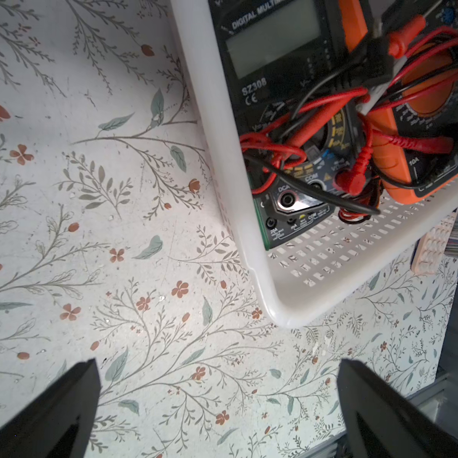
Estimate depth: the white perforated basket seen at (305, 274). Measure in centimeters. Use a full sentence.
From the lens, the white perforated basket seen at (305, 274) is about 21.5 cm away.

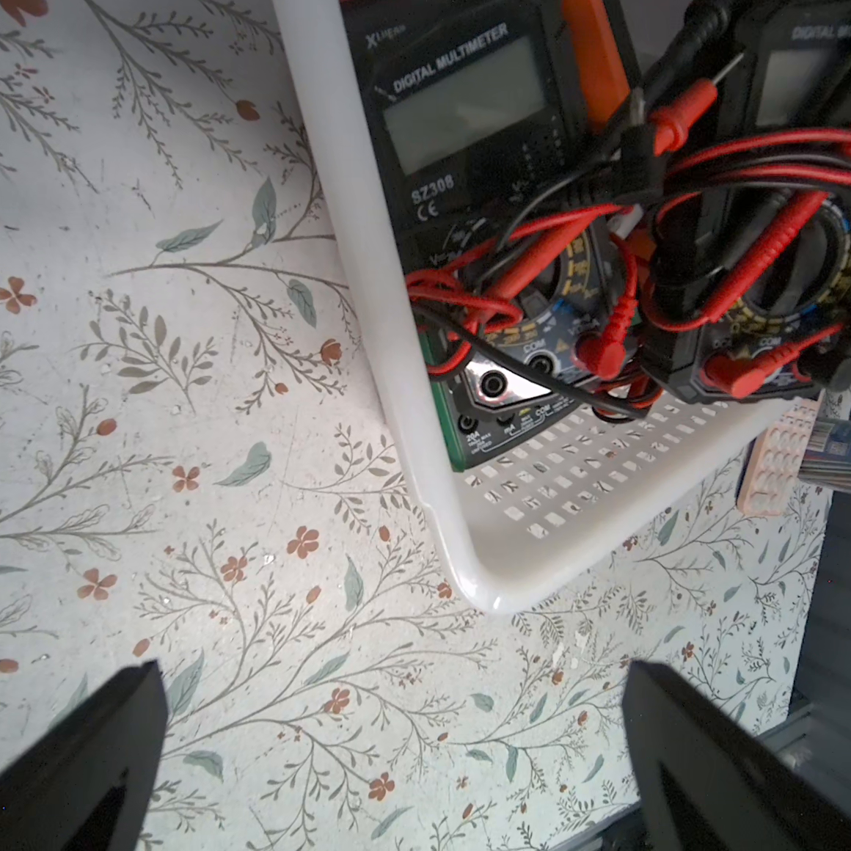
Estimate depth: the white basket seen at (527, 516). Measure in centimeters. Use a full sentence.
From the lens, the white basket seen at (527, 516) is about 22.7 cm away.

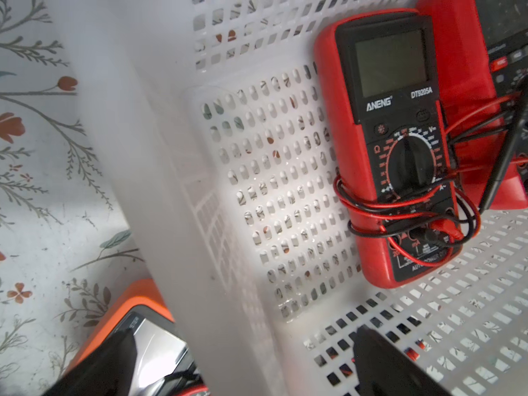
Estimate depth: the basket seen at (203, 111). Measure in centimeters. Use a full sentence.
From the lens, the basket seen at (203, 111) is about 16.7 cm away.

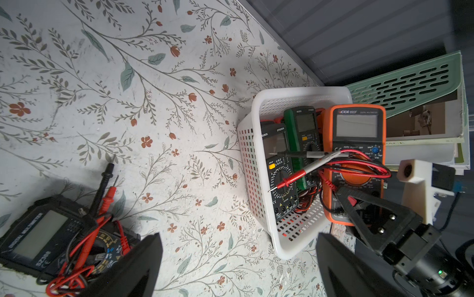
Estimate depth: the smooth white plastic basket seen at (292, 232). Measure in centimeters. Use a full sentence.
From the lens, the smooth white plastic basket seen at (292, 232) is about 30.2 cm away.

